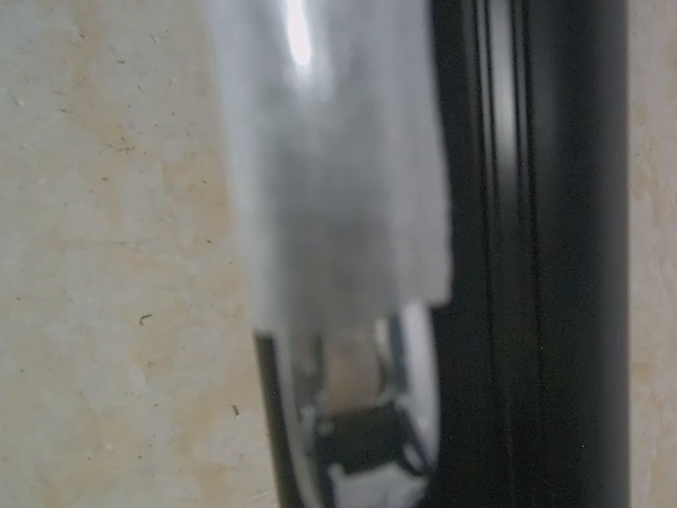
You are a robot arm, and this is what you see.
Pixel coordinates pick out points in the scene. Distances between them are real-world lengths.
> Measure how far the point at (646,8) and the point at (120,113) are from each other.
roughly 28.3 cm
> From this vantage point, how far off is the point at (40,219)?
Somewhere near 24.2 cm.
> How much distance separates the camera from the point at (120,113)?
Looks like 24.7 cm.
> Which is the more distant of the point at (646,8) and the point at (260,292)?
Probably the point at (646,8).
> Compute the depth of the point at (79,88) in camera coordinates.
The camera is 24.4 cm from the point at (79,88).
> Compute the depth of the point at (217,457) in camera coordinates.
Around 25.7 cm.
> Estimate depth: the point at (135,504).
Its depth is about 25.0 cm.
